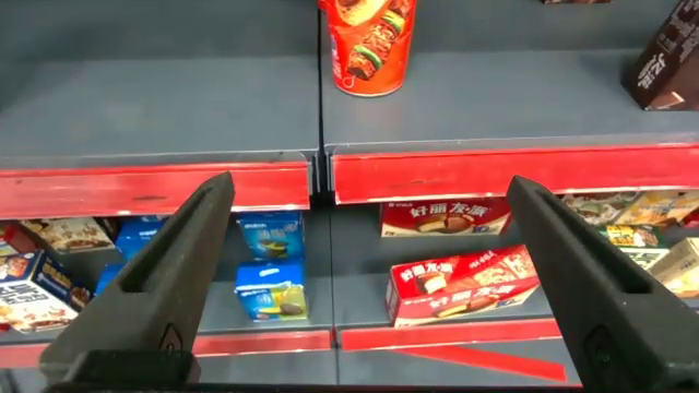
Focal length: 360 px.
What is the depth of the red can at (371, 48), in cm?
33.7
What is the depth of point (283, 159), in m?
0.306
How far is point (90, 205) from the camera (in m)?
0.289
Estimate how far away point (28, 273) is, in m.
0.467
